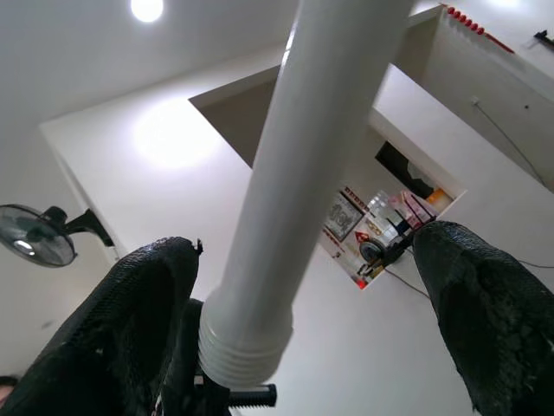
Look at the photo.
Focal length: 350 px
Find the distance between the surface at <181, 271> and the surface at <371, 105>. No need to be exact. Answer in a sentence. distance from the surface at <181, 271> to the surface at <371, 105> is roughly 60 mm
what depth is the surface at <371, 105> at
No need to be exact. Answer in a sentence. The depth at the surface at <371, 105> is 77 mm.
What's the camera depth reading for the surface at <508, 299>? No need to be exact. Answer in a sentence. The depth of the surface at <508, 299> is 63 mm.
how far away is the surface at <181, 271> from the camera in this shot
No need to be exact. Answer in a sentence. From the viewpoint of this photo, the surface at <181, 271> is 87 mm away.
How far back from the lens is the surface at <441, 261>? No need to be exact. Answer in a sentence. The surface at <441, 261> lies at roughly 84 mm from the camera.
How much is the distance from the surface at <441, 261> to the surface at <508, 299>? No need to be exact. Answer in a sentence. As the crow flies, the surface at <441, 261> to the surface at <508, 299> is 21 mm.
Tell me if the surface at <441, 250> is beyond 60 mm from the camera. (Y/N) Y
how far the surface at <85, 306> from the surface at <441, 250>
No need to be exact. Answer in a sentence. The surface at <85, 306> and the surface at <441, 250> sit about 78 mm from each other.
